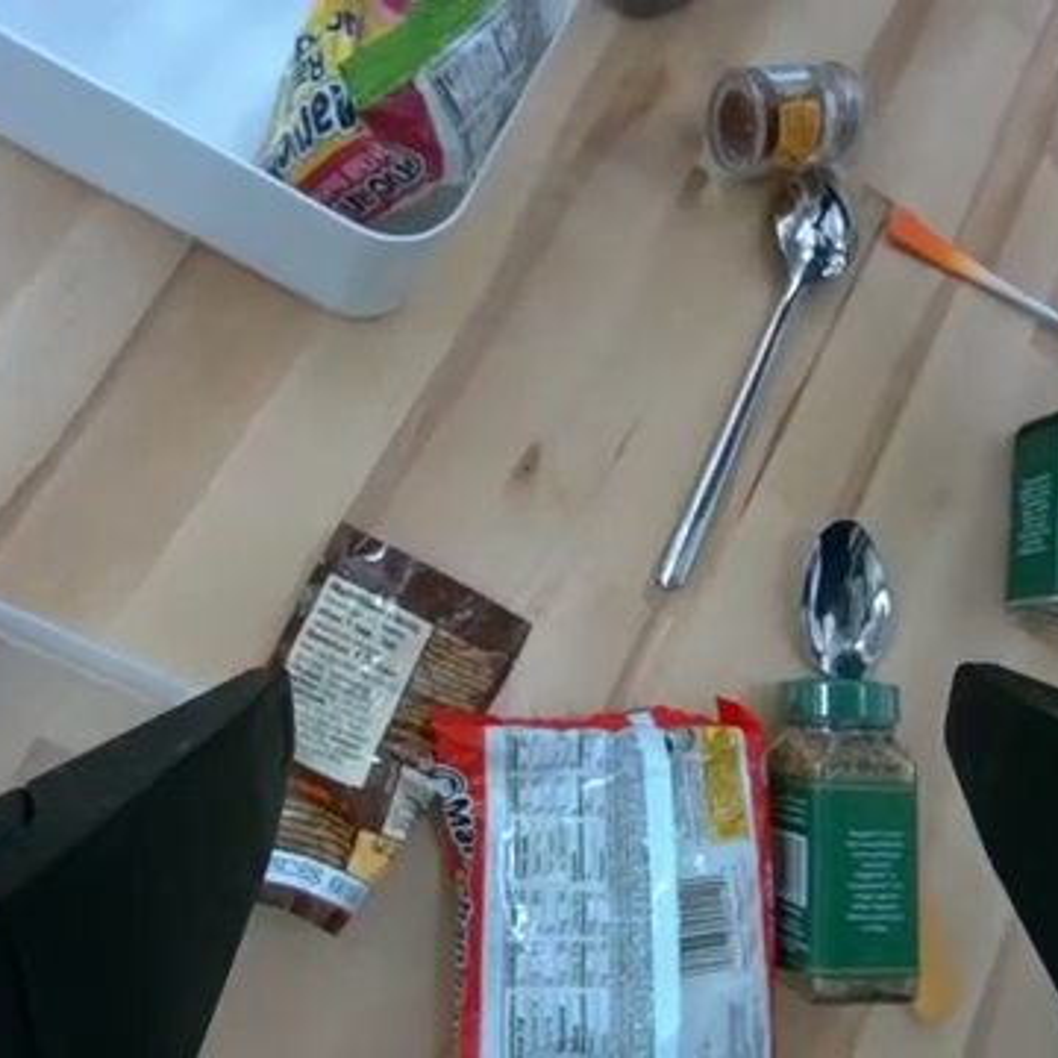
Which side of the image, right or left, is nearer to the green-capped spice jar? right
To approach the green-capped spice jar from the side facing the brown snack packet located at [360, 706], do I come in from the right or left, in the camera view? left
